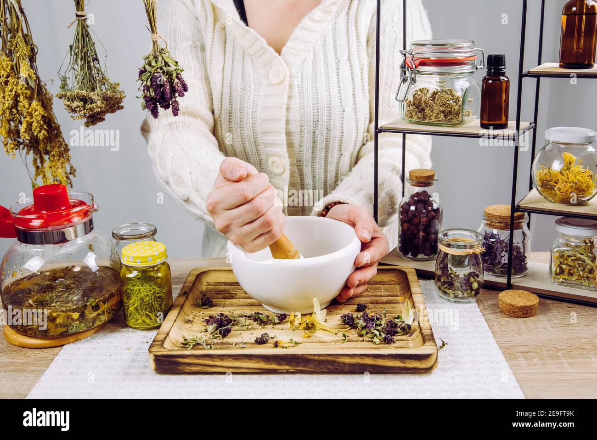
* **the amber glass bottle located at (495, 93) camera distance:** 0.942 m
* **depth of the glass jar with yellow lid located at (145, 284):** 0.919 m
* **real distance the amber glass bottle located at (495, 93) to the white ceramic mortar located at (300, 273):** 0.298 m
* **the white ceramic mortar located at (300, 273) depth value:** 0.881 m
